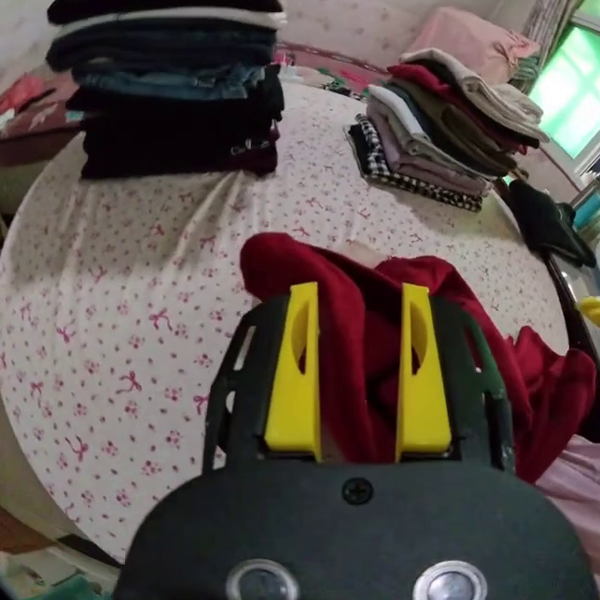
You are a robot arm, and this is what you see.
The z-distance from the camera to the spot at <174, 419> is 23.2 cm.
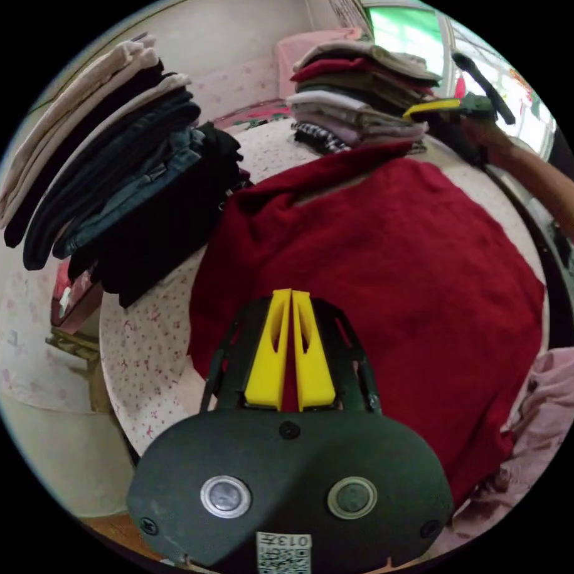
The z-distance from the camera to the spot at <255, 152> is 42.4 cm.
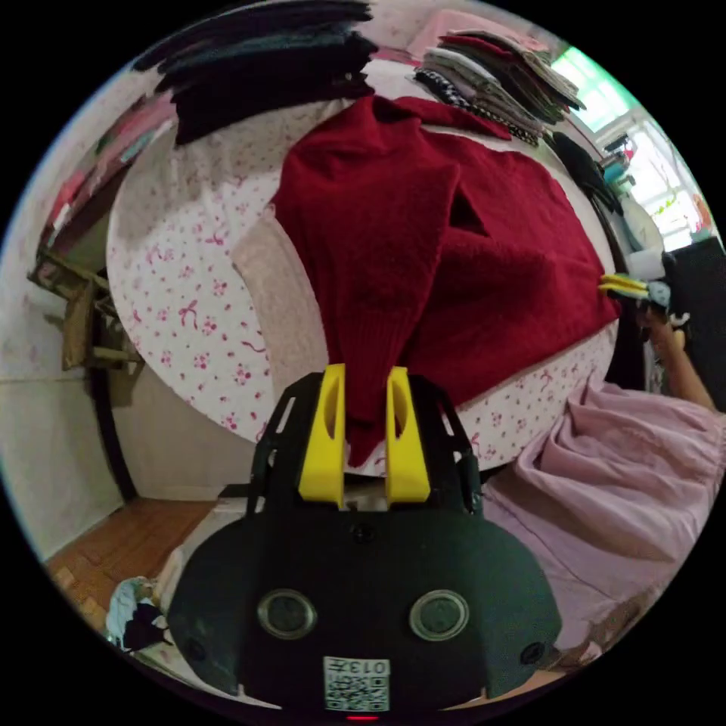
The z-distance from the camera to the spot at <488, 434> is 19.1 cm.
